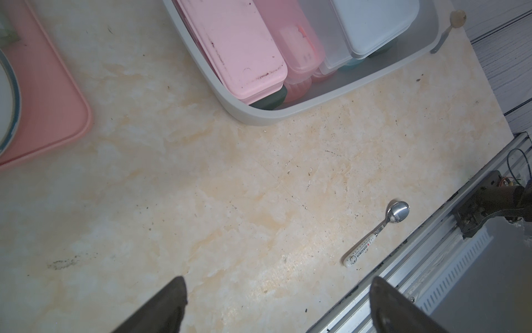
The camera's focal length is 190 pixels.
Next target the pink tray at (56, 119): what gripper-frame move gets the fingertips there?
The arm brings its fingertips to the pink tray by translating the gripper 27.7 cm left, 4.0 cm up and 18.1 cm forward.
How far is the metal spoon at (398, 212) in front of your fingers, counting only the gripper's forward direction?
In the gripper's forward direction, the gap from the tips to the metal spoon at (398, 212) measures 23.0 cm.
Tell me which way, left or right, the TCP should go for the metal spoon at (398, 212).
Horizontally, the metal spoon at (398, 212) is offset from the gripper to the right.
